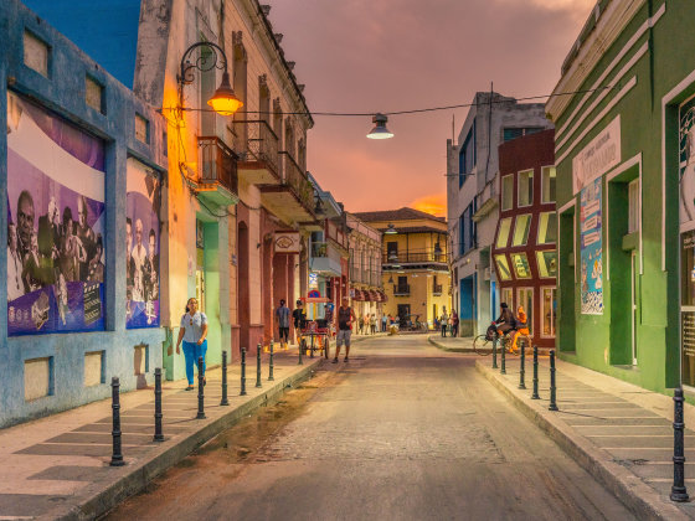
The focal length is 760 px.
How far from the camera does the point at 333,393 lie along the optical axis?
14212 millimetres

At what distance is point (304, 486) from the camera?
6.62m

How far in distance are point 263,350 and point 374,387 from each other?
36.5 ft

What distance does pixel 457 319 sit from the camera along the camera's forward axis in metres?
45.4

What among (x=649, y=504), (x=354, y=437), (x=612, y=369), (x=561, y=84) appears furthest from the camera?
(x=561, y=84)

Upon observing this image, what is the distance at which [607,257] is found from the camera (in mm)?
15701

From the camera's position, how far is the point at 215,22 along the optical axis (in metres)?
18.9

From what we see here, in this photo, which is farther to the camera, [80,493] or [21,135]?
[21,135]

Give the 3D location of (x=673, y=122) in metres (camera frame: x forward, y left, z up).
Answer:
(11.72, -5.00, 2.13)

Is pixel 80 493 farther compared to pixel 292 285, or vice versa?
pixel 292 285

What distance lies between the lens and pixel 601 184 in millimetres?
16076

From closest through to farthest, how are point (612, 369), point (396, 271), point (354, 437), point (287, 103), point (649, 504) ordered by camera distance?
point (649, 504) < point (354, 437) < point (612, 369) < point (287, 103) < point (396, 271)

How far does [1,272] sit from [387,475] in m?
5.34

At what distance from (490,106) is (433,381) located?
22.9m

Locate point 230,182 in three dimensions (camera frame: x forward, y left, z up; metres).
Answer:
(19.03, 2.92, 1.93)

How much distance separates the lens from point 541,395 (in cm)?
1235

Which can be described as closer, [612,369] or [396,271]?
[612,369]

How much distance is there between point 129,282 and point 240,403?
365 cm

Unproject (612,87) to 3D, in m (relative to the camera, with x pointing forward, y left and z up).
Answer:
(15.10, -5.24, 3.43)

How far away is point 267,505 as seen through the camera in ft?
19.8

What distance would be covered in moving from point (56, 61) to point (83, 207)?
2349mm

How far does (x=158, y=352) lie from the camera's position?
1457 centimetres

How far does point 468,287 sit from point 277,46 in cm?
2454
